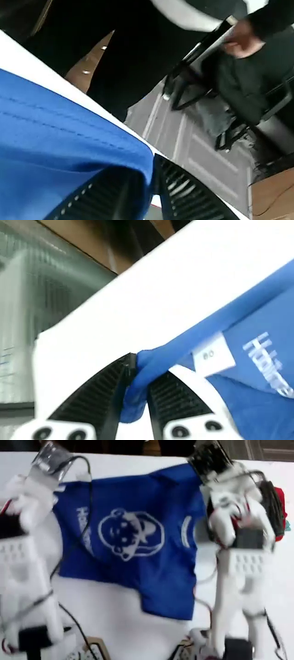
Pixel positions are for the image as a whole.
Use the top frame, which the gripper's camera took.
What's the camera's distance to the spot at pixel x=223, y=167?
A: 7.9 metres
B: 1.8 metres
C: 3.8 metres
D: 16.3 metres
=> B: 1.8 metres
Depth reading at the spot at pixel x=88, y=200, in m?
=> 0.1 metres
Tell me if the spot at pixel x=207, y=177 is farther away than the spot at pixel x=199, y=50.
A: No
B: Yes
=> A: No
